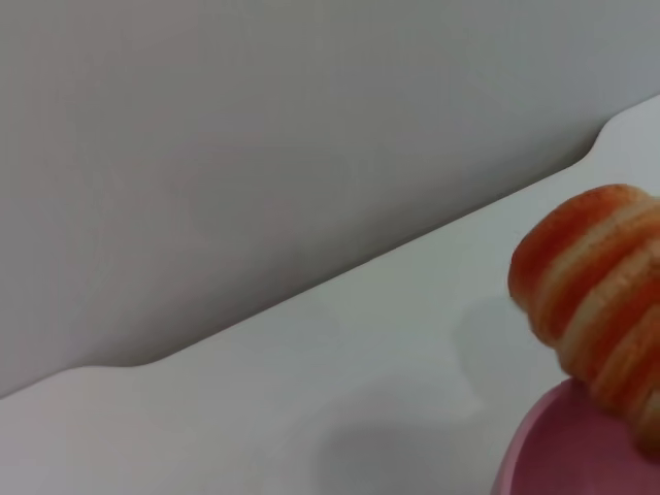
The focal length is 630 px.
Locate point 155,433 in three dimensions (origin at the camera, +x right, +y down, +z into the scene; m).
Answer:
(-0.094, 0.103, 0.356)

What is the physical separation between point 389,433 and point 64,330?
0.638 feet

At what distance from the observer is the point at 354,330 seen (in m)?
0.379

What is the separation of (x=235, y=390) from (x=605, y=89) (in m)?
0.319

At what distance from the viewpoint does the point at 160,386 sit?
0.375m

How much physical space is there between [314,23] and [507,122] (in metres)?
0.171

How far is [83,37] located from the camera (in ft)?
0.847

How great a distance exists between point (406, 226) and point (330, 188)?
0.083 meters

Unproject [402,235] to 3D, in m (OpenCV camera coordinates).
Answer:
(0.057, -0.010, 0.448)

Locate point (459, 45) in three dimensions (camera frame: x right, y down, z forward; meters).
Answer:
(0.076, -0.113, 0.351)

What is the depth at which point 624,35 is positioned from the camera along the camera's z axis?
406mm

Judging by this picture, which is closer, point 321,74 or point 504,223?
point 321,74

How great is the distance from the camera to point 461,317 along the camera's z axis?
37.3 centimetres

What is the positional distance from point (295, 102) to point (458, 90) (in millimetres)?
107

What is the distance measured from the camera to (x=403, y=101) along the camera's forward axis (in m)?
0.361

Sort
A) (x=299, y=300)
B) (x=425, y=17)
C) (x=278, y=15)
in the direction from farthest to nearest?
(x=299, y=300) > (x=425, y=17) > (x=278, y=15)

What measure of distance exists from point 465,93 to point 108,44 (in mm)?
209

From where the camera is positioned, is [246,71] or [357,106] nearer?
[246,71]

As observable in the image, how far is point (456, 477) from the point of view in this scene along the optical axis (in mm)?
314

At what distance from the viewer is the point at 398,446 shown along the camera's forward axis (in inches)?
12.95

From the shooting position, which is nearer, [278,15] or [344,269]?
[278,15]

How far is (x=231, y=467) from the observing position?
336 mm

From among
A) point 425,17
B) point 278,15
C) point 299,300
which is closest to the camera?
point 278,15
